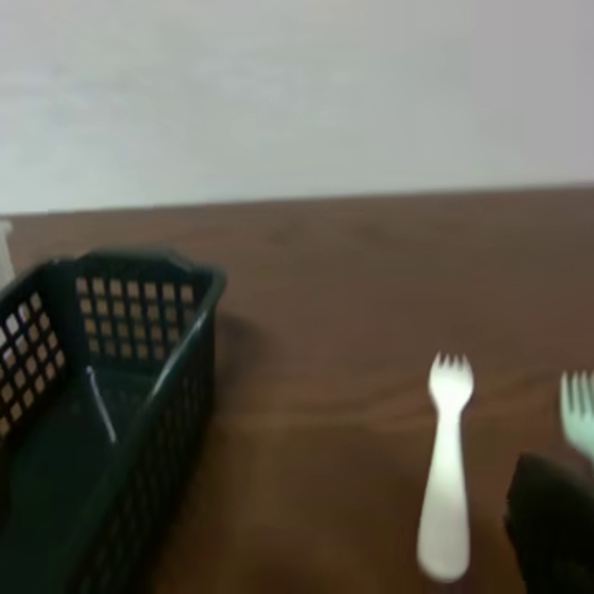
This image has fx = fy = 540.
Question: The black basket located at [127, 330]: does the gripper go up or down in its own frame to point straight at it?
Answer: Down.

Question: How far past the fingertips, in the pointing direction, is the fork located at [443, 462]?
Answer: About 153 mm.

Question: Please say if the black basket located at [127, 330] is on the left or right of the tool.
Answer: Left.

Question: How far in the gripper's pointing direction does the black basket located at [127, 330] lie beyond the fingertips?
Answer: About 240 mm.

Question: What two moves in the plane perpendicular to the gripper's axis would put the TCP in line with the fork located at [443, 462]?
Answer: Right by 101 mm; down by 131 mm.

